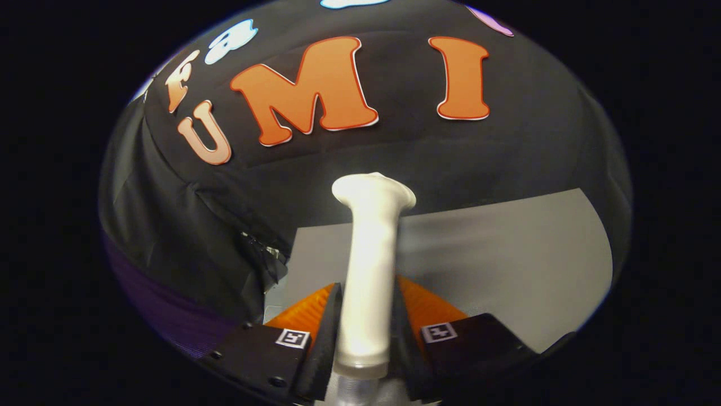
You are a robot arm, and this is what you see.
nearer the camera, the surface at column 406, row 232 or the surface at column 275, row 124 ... The surface at column 406, row 232
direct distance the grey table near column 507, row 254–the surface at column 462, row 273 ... 7.0 centimetres
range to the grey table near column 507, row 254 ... 17.1 centimetres
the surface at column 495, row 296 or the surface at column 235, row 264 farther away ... The surface at column 235, row 264
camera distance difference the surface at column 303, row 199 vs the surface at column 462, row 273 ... 55.0 centimetres
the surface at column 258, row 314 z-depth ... 92.8 centimetres
